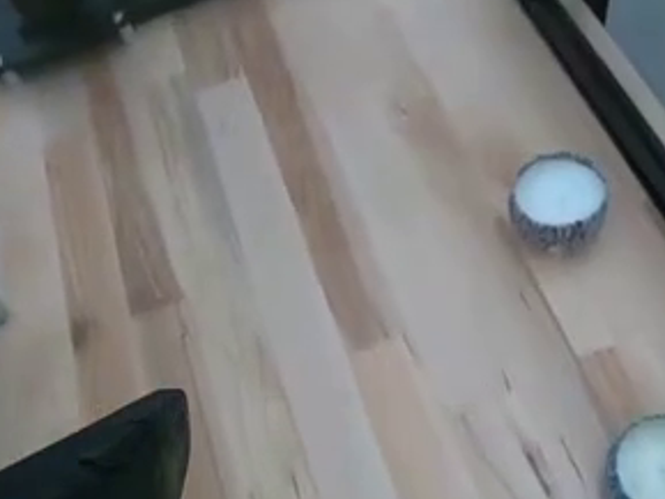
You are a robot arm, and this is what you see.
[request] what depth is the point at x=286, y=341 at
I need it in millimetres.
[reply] 492
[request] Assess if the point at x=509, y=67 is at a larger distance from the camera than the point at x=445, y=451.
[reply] Yep.
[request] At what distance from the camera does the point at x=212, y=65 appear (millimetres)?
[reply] 637
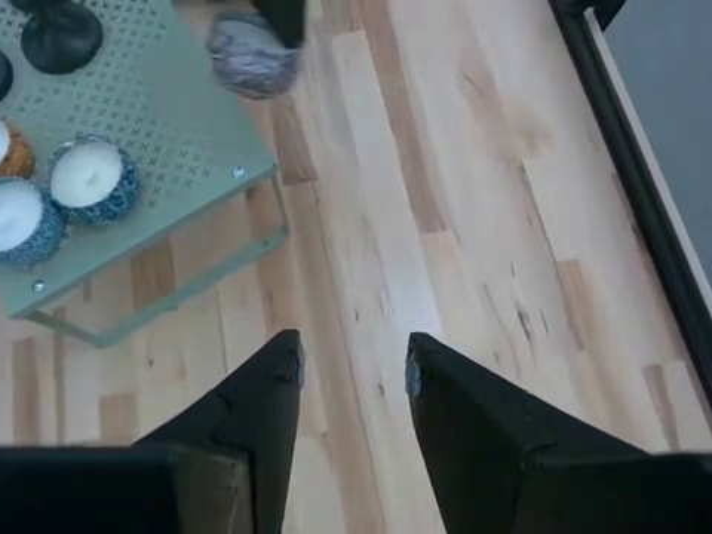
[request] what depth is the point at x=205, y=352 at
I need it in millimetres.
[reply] 477
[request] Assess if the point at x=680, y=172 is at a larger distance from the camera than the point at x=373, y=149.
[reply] Yep.
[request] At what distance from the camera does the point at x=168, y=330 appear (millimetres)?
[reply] 480
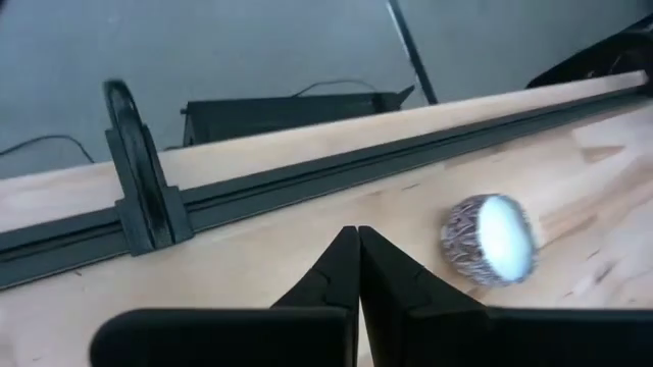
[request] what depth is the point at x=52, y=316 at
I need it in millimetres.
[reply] 136
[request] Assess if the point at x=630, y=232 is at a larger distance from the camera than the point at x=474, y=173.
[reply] Yep.
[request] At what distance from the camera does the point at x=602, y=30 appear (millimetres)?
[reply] 2628
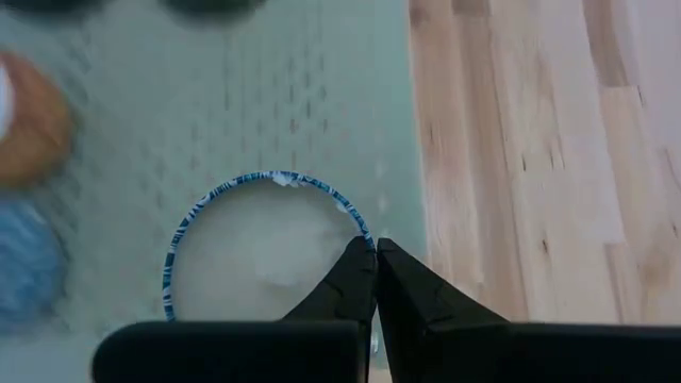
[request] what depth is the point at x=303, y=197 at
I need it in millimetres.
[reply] 110
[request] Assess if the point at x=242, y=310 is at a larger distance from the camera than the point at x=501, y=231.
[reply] Nope.
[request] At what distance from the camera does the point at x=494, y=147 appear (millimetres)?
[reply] 324
